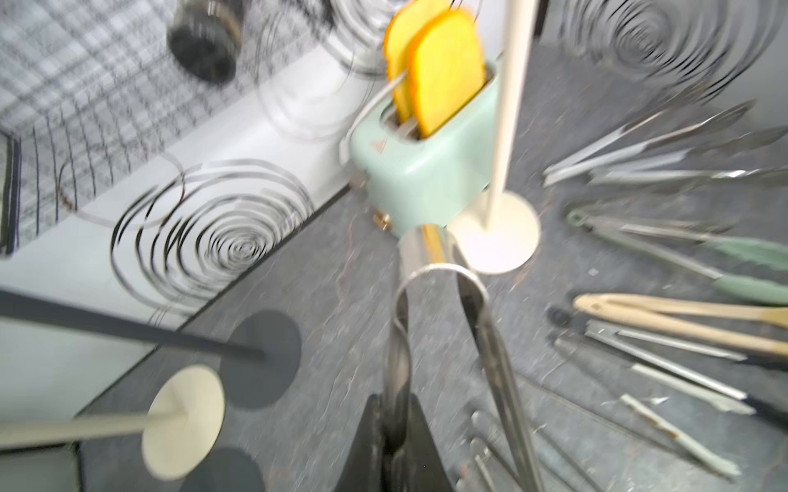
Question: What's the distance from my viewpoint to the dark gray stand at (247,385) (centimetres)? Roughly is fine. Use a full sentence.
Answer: The camera is separated from the dark gray stand at (247,385) by 42 cm.

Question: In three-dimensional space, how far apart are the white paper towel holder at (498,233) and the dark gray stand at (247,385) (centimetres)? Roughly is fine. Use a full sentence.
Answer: A string stretched from the white paper towel holder at (498,233) to the dark gray stand at (247,385) would measure 45 cm.

